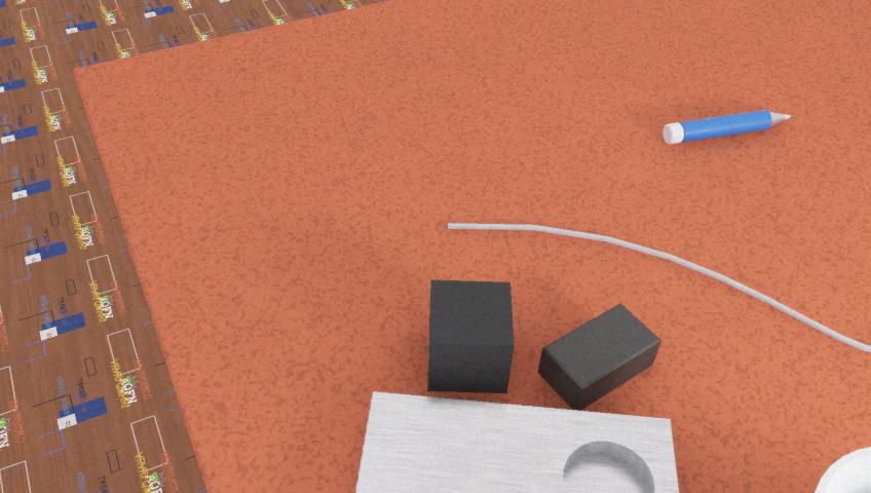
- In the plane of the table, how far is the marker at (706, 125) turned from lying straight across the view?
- 15 deg
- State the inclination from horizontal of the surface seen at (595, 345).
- 0 deg
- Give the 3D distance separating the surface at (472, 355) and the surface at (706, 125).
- 29.4 cm
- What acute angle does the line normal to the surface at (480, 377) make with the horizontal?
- 0 deg
